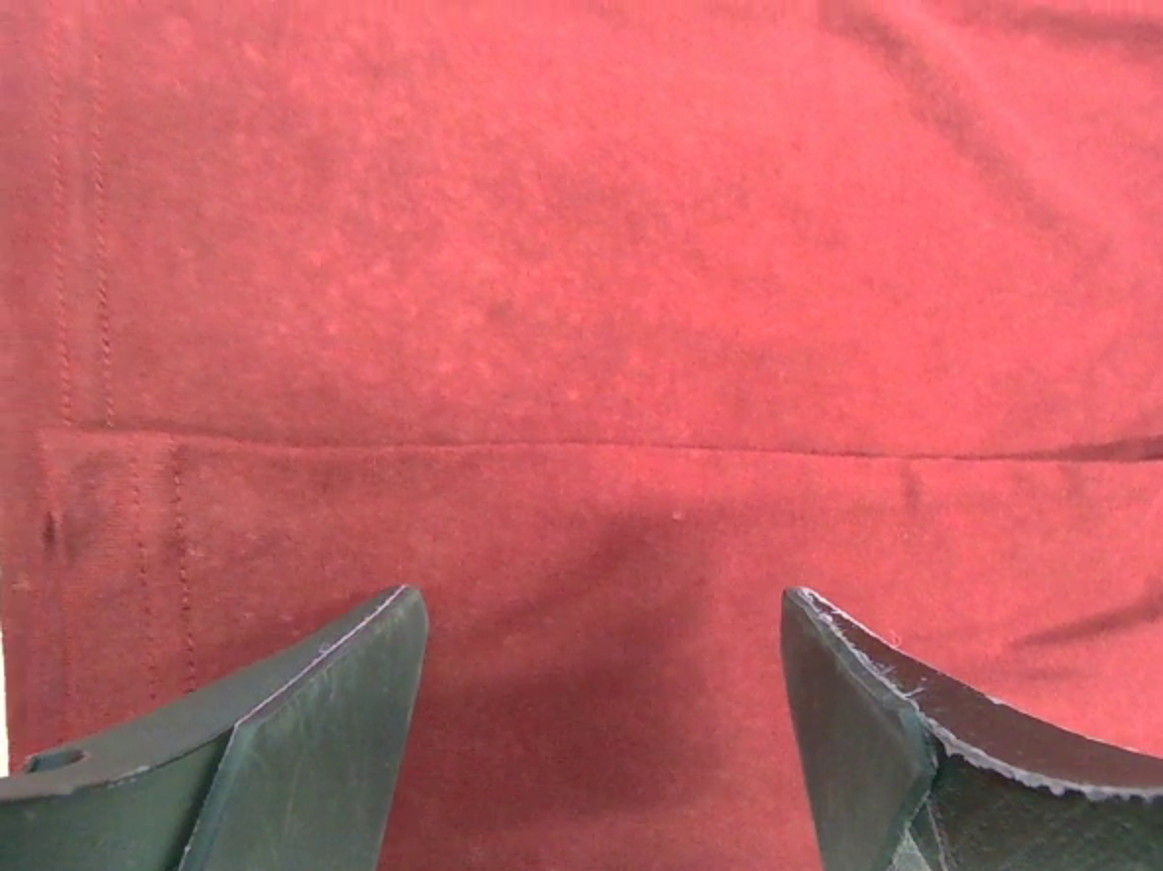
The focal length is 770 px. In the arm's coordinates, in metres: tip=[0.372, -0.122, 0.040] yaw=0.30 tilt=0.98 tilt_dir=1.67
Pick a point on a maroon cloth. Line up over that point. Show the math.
Maroon cloth: pixel (605, 323)
Spot straight below the gripper: (569, 598)
Error right in the image ≈ 0.008 m
Error up in the image ≈ 0.066 m
Image right, in the arm's axes = (cos(yaw), sin(yaw)) = (cos(0.30), sin(0.30)) = (0.955, 0.296)
Image up, in the arm's axes = (-sin(yaw), cos(yaw)) = (-0.296, 0.955)
Move = error right · image right + error up · image up = 0.008 · (0.955, 0.296) + 0.066 · (-0.296, 0.955) = (-0.012, 0.065) m
New position = tip + move = (0.372, -0.122) + (-0.012, 0.065) = (0.360, -0.057) m
Length of the move = √((-0.012)² + 0.065²) = 0.066 m
Lined up already (within 0.02 m)? 0.066 ≥ 0.02, so no
